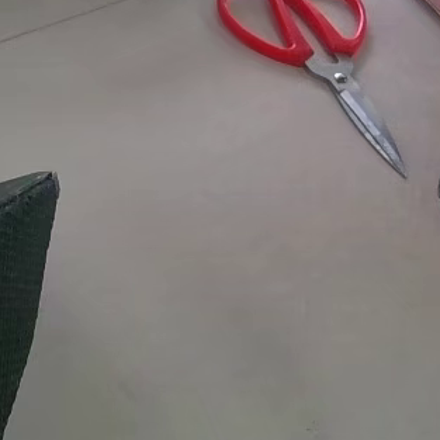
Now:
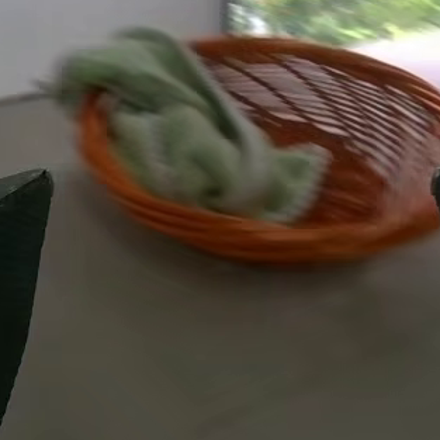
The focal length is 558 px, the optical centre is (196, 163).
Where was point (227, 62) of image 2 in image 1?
out of view
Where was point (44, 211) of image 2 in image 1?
on the gripper
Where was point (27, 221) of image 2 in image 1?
on the gripper
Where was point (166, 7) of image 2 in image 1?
out of view
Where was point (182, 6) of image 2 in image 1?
out of view
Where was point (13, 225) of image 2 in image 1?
on the gripper
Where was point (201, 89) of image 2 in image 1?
out of view
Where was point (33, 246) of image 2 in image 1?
on the gripper
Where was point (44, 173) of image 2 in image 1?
on the gripper
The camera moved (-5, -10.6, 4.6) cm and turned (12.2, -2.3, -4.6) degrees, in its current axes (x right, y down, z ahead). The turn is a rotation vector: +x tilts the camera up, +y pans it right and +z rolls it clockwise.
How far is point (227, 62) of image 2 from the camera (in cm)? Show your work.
Match in image 1: out of view, so can't triangulate
Depth ≈ 43.3 cm
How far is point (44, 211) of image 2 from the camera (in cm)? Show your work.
Match in image 1: it moves with the camera, so can't triangulate
Depth ≈ 9.8 cm
